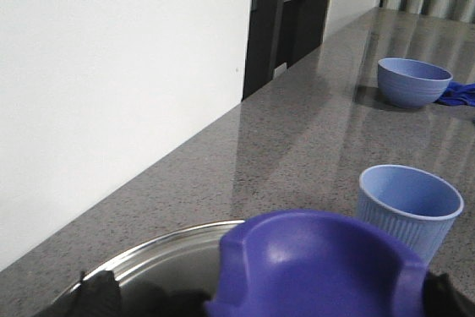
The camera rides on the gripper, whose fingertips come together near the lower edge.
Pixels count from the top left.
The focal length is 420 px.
Laterally, the purple lid knob lies away from the gripper tips by 1.5 cm to the right.
